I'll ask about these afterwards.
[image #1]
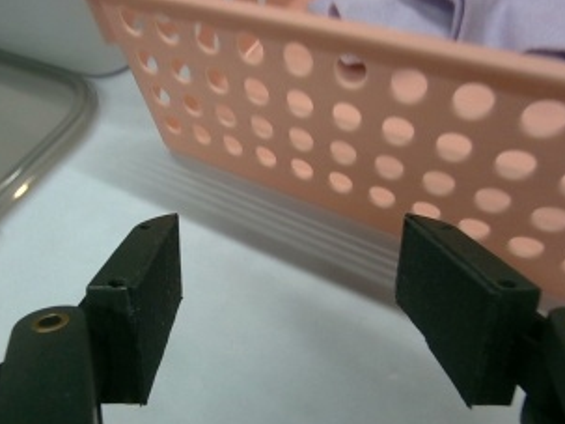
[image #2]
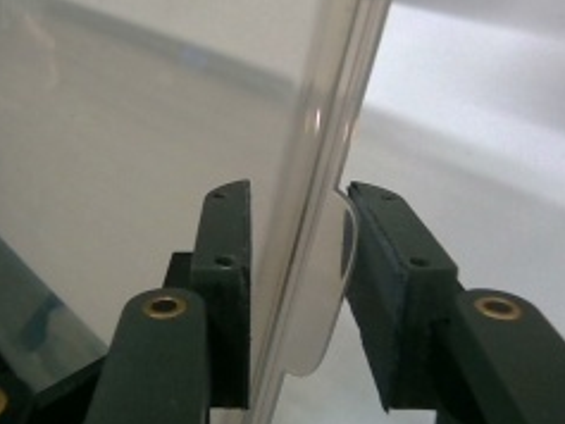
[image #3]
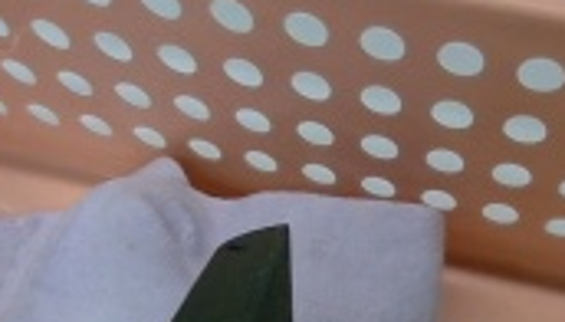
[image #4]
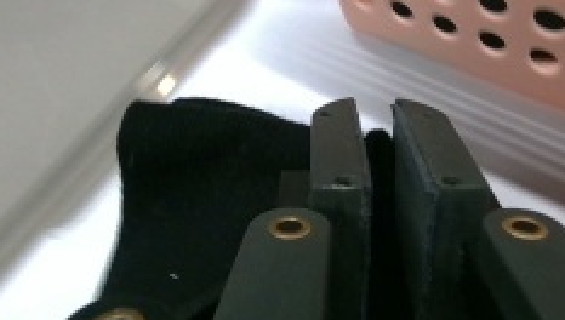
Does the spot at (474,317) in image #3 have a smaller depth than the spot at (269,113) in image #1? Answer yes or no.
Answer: no
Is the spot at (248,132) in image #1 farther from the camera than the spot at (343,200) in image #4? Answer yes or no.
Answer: yes
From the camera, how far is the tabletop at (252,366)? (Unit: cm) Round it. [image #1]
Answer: 13
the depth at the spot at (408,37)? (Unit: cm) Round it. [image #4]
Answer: 17
